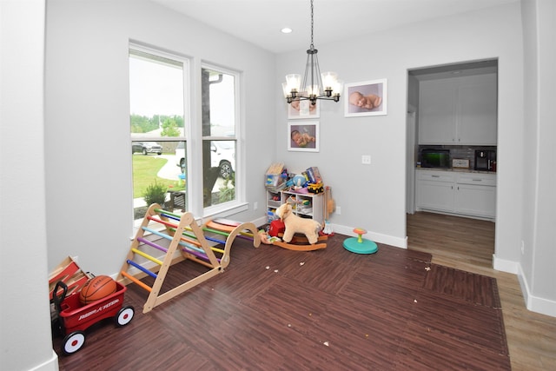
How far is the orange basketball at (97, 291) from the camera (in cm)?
212.9
